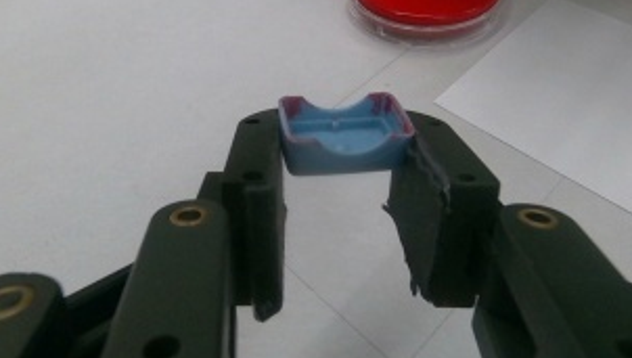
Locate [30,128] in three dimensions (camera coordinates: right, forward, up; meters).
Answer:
(-0.132, 0.207, 0.023)

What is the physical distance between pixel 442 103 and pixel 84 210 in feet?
0.511

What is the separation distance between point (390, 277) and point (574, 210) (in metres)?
0.073

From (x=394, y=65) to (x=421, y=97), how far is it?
0.024m

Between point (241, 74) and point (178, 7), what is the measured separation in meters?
0.074

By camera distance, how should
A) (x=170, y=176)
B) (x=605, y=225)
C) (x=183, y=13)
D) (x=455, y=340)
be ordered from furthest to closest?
1. (x=183, y=13)
2. (x=170, y=176)
3. (x=605, y=225)
4. (x=455, y=340)

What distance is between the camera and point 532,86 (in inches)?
8.03

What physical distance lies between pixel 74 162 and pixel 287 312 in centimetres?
11.7

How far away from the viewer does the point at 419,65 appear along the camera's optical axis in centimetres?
21.7

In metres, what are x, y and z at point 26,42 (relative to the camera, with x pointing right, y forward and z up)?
(-0.160, 0.248, 0.075)

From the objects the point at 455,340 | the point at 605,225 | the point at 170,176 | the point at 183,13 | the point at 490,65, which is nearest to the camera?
the point at 455,340

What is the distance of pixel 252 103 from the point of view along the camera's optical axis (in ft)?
0.685

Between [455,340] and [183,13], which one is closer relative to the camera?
[455,340]

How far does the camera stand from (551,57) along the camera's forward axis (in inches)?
8.47

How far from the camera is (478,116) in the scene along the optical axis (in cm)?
19.6

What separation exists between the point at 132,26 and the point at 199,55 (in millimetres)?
51

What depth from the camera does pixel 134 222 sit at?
0.173 meters

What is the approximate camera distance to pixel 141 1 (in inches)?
10.46

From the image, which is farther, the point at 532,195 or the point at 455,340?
the point at 532,195

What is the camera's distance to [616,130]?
18.7cm

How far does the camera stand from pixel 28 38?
9.83 inches

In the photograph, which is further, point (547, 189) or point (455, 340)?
point (547, 189)

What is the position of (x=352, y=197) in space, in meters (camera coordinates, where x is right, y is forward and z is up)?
(0.014, 0.174, -0.007)
